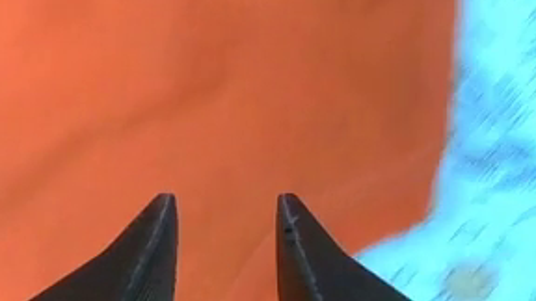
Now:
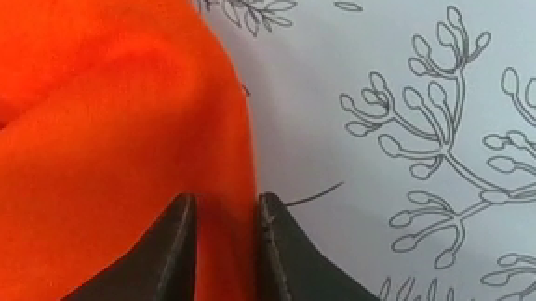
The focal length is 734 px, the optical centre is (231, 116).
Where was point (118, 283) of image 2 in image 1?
on the gripper
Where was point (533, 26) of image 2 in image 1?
out of view
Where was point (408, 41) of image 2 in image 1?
out of view
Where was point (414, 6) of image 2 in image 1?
out of view
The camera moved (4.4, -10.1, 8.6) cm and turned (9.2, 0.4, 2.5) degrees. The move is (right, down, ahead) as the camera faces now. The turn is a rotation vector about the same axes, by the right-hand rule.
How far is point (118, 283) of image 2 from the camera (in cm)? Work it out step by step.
Match in image 1: it moves with the camera, so can't triangulate
Estimated depth: about 9.7 cm
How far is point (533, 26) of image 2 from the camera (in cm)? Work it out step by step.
Match in image 1: out of view, so can't triangulate
Estimated depth: about 15.2 cm
